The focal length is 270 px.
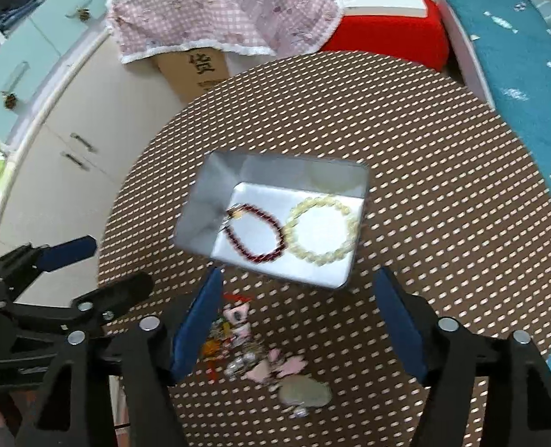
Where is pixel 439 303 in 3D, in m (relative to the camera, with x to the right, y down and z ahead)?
(0.132, 0.069, 0.190)

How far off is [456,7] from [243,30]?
2.899ft

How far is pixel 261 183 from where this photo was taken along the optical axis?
271mm

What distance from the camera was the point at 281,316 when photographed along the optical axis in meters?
0.230

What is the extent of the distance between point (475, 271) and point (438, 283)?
0.123ft

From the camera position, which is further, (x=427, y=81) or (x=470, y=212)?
(x=427, y=81)

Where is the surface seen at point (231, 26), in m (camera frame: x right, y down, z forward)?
(-0.140, -0.562, 0.632)

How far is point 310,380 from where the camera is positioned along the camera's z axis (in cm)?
19.5

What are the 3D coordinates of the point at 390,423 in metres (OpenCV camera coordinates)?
(0.089, 0.168, 0.166)

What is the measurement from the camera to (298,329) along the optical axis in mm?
220

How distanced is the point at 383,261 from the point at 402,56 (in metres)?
1.168

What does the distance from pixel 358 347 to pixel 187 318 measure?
0.166 meters

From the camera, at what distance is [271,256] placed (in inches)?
9.68

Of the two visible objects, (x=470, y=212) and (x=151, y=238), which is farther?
(x=151, y=238)

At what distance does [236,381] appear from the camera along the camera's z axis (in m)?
0.218

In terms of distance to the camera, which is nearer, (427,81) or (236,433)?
(236,433)

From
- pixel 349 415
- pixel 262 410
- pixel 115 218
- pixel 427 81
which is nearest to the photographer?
pixel 349 415

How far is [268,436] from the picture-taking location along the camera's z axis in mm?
190

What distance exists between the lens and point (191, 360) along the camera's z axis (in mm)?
79

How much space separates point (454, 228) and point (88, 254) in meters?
0.317

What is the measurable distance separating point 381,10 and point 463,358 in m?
1.237

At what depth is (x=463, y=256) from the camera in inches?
7.67

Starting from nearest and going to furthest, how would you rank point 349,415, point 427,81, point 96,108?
1. point 349,415
2. point 427,81
3. point 96,108
